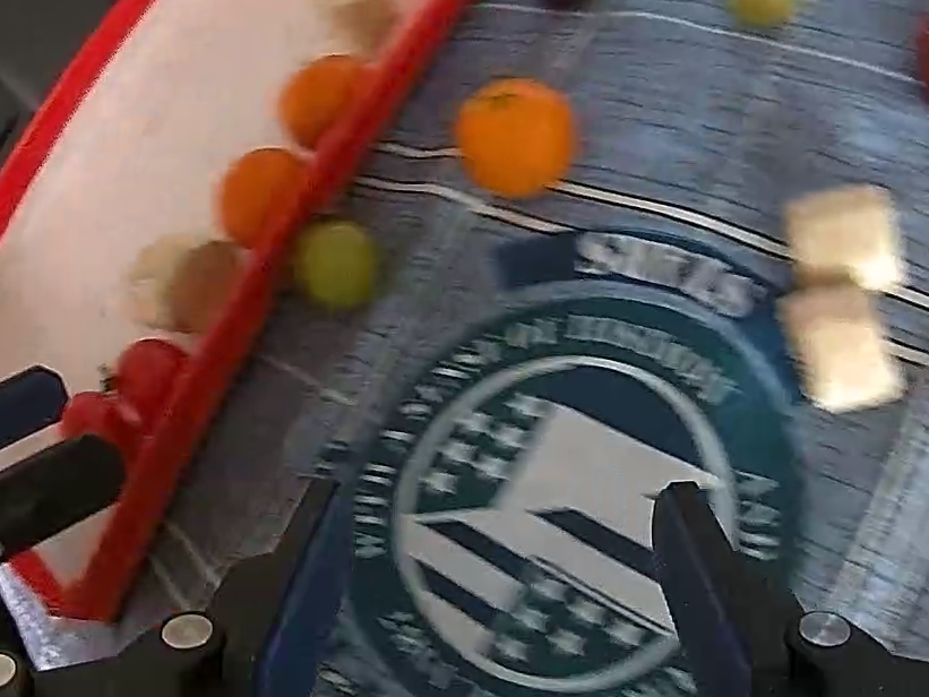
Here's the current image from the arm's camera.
How wide is the green grape-like fruit at pixel (338,256) from the gripper's point of view? Tell me briefly.

Approximately 2.6 centimetres.

Please report the distance between the lens and the green grape-like fruit at pixel (338,256). Tell me briefly.

20.7 centimetres.

